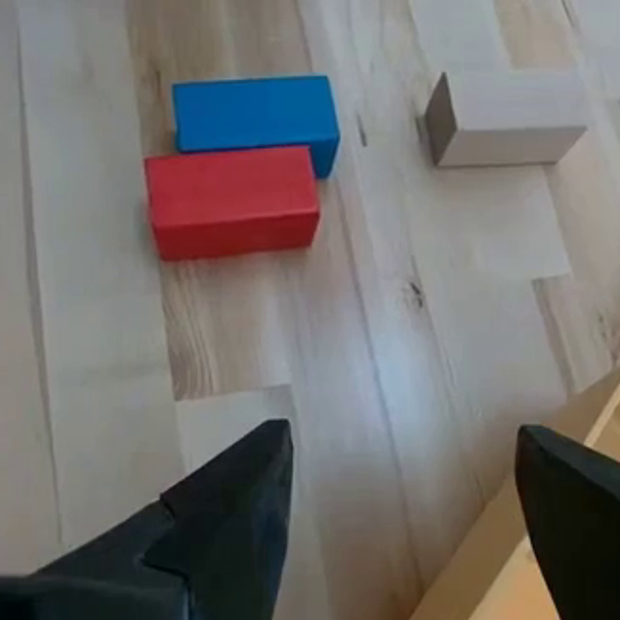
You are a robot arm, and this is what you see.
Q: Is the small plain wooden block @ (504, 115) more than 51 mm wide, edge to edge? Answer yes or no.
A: No.
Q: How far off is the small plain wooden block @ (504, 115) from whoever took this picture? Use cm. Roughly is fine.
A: Estimated at 25 cm.
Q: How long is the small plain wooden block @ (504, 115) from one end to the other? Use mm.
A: It comes to about 69 mm.
